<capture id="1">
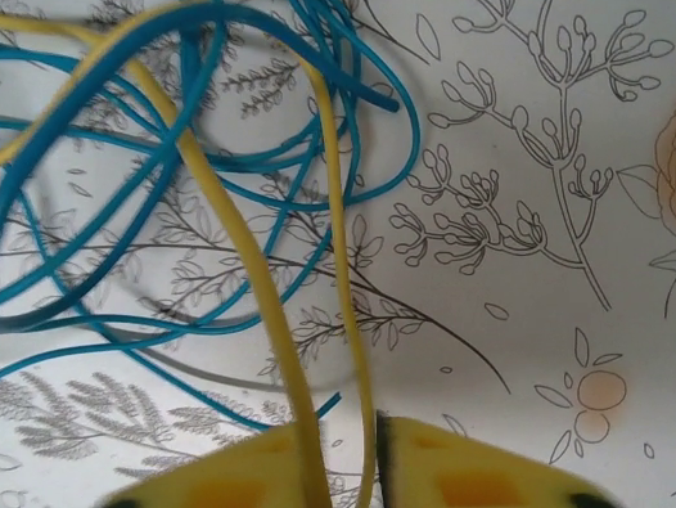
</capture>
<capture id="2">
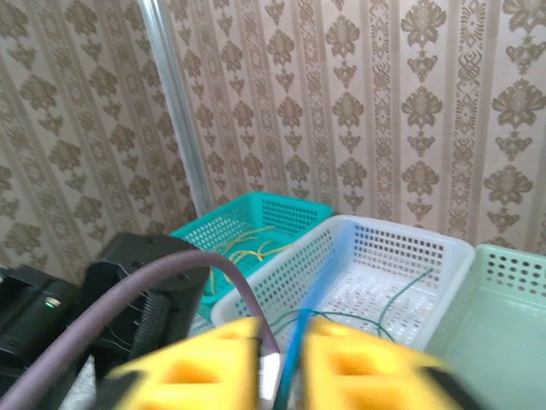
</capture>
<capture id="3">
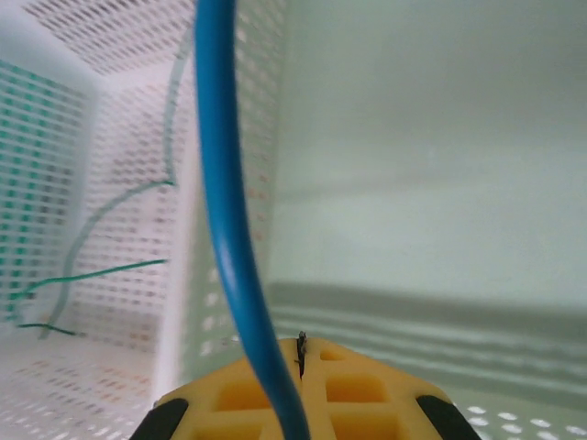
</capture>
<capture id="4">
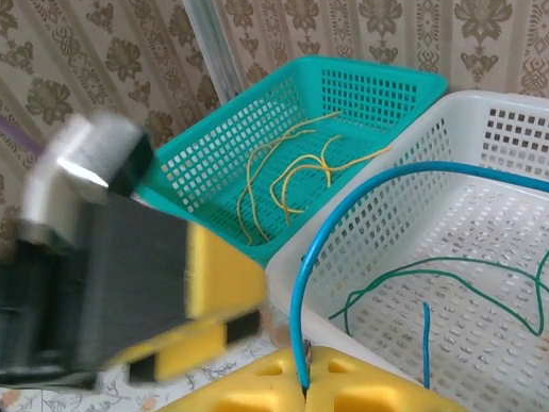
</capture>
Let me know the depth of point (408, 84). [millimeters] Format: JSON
{"value_mm": 543}
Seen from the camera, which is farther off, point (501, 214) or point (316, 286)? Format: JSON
{"value": "point (501, 214)"}
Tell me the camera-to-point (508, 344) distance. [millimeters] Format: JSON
{"value_mm": 346}
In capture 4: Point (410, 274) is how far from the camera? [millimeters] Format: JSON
{"value_mm": 426}
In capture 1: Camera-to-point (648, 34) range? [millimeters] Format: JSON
{"value_mm": 118}
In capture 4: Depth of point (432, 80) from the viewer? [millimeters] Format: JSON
{"value_mm": 510}
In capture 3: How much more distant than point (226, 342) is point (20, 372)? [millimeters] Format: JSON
{"value_mm": 73}
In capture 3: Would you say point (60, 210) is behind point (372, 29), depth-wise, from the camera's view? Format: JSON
{"value": true}
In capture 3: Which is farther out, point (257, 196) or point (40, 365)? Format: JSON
{"value": "point (40, 365)"}
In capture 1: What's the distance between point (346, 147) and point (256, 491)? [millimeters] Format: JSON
{"value_mm": 79}
